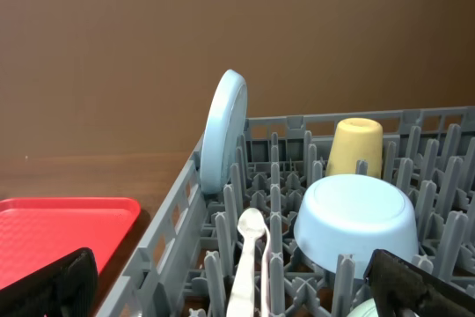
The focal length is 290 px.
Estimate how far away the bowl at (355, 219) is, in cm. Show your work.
Physical size ≈ 10.9 cm
Edge pixels: (294, 226), (415, 226)
Size in pixels = 415 - 294 = 121 px
Distance = focal length × physical size / size in pixels = 290 × 10.9 / 121 = 26.1 cm
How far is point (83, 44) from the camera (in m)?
0.584
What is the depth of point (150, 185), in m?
0.531
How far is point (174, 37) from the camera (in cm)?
55.7
